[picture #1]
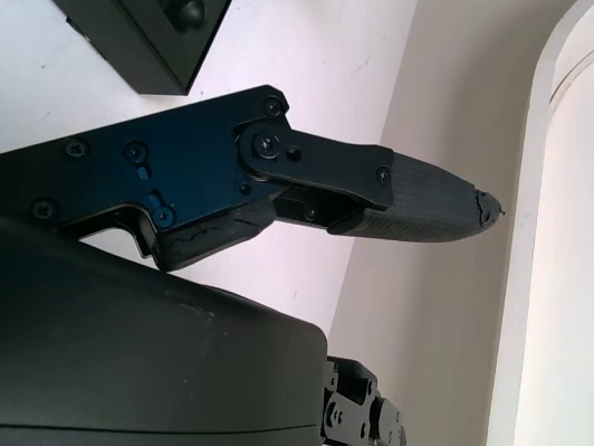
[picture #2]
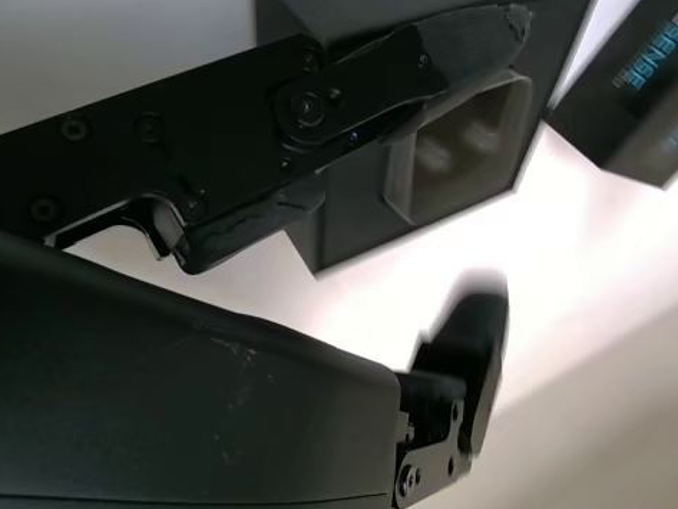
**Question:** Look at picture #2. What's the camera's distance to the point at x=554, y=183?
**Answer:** Depth: 30.4 centimeters.

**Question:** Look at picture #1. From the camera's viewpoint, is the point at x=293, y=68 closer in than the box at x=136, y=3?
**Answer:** No

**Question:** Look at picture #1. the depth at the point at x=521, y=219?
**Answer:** 64.3 centimeters.

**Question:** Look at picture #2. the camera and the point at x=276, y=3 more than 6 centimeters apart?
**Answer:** Yes

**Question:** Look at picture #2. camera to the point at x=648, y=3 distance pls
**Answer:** Maybe 23.0 centimeters.

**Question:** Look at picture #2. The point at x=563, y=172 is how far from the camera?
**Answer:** It's about 30.3 centimeters away.

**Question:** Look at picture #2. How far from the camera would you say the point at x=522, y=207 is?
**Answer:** Close to 30.3 centimeters.

